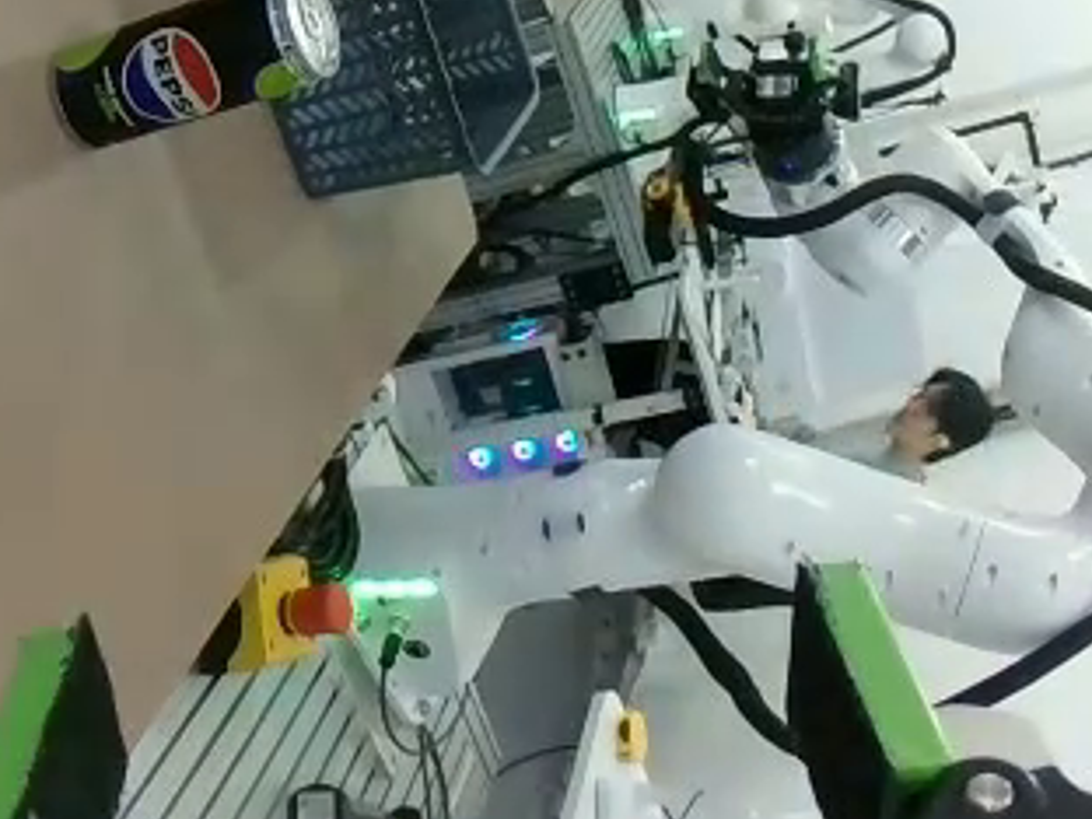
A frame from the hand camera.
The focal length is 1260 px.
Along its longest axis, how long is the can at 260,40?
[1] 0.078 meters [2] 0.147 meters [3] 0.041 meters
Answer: 2
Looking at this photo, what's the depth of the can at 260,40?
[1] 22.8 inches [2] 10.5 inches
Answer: 1
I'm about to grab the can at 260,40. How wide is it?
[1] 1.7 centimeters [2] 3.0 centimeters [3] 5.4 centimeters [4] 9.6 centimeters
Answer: 3
